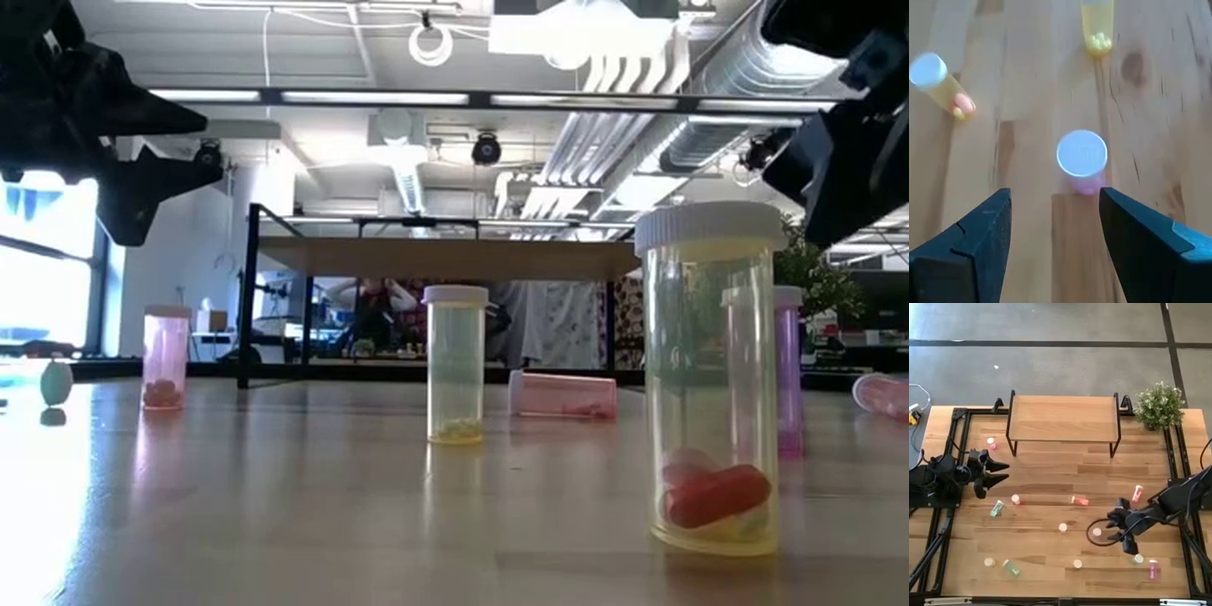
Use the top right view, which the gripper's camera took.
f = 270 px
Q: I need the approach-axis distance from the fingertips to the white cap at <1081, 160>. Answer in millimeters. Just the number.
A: 41
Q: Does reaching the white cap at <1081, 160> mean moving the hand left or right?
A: right
